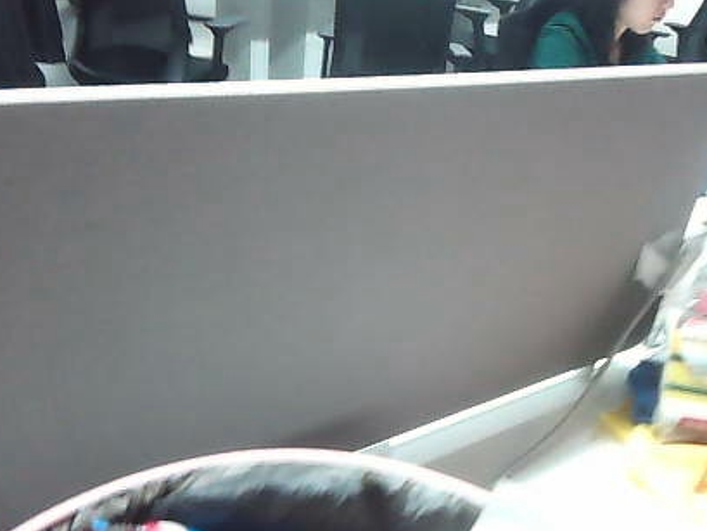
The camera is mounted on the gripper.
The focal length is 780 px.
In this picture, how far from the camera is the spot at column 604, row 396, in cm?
83.8 cm.
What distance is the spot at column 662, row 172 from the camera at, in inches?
30.2 in.
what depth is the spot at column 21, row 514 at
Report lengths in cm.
51.2 cm.
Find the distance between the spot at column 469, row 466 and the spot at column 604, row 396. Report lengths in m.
0.212 m.
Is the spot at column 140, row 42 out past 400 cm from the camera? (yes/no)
No.
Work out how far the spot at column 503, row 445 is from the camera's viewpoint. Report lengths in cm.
75.1 cm.
